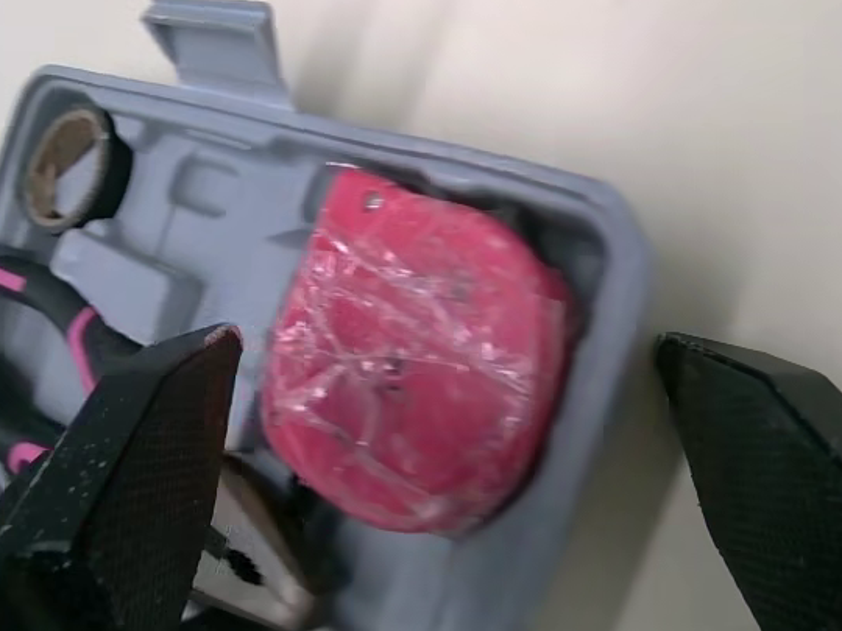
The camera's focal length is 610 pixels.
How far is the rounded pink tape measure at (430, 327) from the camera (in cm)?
10.7
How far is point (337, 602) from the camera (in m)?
0.120
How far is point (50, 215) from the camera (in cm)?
18.6
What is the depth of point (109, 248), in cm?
16.9
